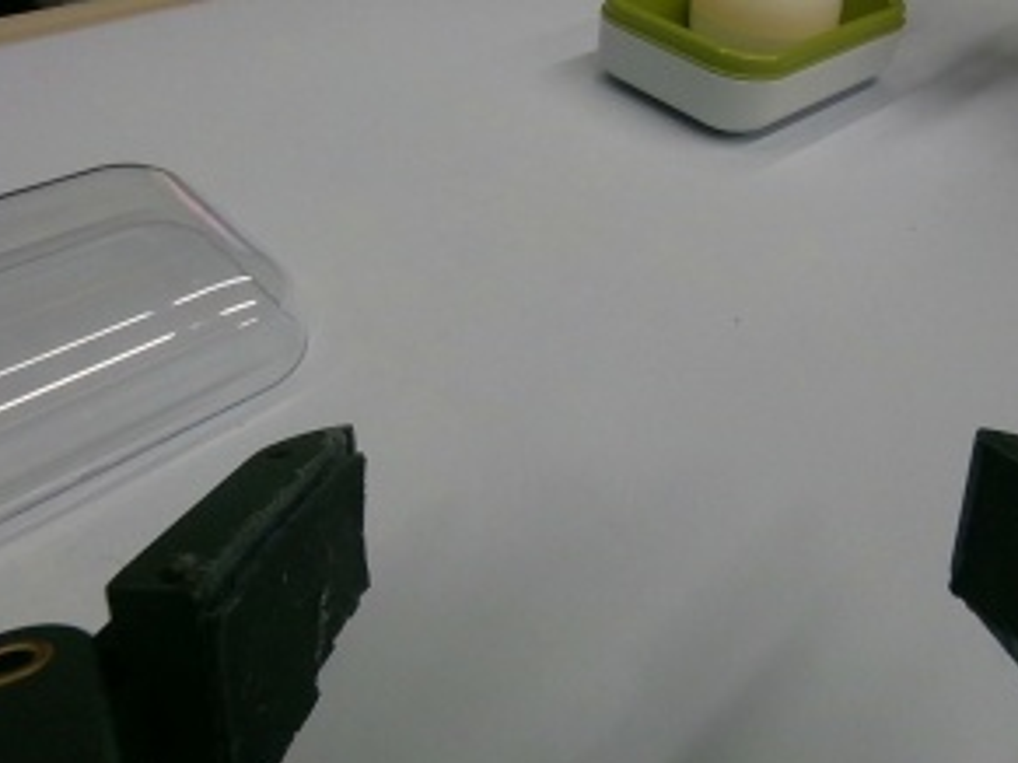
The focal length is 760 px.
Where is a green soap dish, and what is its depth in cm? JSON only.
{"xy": [736, 89], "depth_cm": 29.9}
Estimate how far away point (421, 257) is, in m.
0.251
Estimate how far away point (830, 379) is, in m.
0.229
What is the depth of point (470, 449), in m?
0.201
